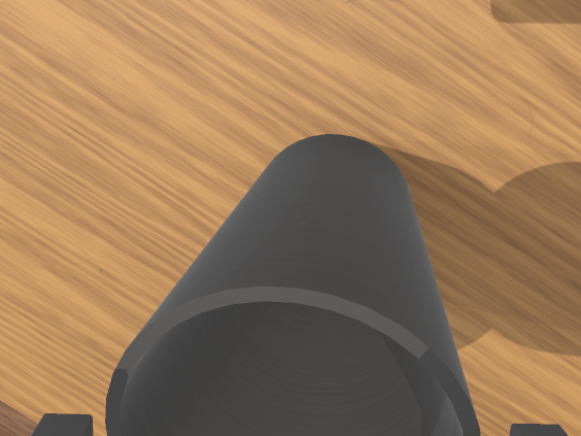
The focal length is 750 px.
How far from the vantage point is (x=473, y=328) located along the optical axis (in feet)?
0.841

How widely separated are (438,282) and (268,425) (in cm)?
8.7

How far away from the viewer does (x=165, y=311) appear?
134 mm

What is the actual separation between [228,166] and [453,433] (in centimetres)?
12.2

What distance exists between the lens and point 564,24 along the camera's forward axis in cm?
21.2

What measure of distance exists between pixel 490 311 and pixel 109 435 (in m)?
0.147

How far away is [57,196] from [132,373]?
0.425 ft

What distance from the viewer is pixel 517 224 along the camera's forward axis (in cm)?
23.8

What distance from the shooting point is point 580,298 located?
24.6 cm

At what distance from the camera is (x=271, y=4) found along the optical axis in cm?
21.9

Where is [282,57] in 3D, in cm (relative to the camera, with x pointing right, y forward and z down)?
(-0.2, 22.5, -4.9)

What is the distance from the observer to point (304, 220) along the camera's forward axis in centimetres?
15.9

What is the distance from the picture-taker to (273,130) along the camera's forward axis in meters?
0.235

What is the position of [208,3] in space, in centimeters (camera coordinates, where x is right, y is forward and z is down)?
(-2.4, 22.1, -6.4)
